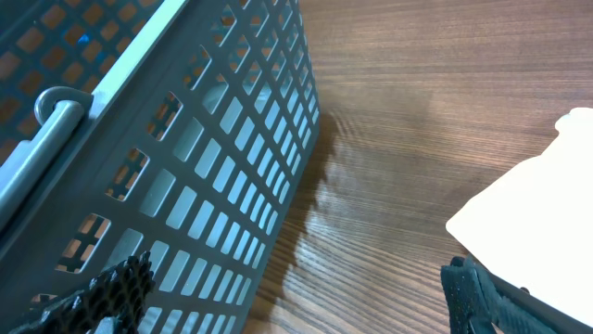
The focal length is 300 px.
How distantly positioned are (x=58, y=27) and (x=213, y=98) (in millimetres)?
266

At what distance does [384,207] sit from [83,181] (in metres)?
0.291

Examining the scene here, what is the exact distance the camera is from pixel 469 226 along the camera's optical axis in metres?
0.276

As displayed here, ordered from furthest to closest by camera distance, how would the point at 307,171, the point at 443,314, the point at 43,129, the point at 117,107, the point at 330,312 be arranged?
1. the point at 307,171
2. the point at 330,312
3. the point at 443,314
4. the point at 117,107
5. the point at 43,129

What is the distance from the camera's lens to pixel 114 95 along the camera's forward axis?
11.9cm

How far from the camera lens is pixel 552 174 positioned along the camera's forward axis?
0.277m

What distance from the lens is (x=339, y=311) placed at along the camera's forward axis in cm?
30.5

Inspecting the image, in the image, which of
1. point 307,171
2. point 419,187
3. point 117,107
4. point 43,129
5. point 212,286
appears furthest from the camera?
point 307,171

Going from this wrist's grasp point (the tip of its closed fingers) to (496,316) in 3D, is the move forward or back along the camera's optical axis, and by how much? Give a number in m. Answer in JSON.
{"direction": "back", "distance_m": 0.023}

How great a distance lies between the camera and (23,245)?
10.8cm

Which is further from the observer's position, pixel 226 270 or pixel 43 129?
pixel 226 270

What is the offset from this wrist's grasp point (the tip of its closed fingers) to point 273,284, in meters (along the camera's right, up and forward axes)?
(-0.025, -0.098, 0.246)

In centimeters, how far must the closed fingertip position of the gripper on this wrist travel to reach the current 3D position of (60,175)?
9.1

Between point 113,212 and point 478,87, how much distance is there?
0.413 metres

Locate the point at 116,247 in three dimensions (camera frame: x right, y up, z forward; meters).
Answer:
(-0.093, -0.041, 0.154)

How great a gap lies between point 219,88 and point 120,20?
27.9 cm

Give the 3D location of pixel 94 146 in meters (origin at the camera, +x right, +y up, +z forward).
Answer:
(-0.084, 0.009, 0.123)

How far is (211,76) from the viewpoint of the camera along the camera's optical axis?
0.187m

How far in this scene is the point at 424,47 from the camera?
0.439 metres

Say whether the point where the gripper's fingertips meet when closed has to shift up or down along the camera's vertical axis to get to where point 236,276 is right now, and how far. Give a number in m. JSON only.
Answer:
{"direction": "down", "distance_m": 0.065}

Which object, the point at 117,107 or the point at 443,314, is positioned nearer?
the point at 117,107

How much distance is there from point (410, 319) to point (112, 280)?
0.915 ft

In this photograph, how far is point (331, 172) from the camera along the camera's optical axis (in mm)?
389

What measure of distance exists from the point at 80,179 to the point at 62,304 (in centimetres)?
7.3

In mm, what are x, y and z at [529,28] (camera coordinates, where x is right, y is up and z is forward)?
(309, 185, 395)

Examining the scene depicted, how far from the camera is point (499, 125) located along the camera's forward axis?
34.3cm
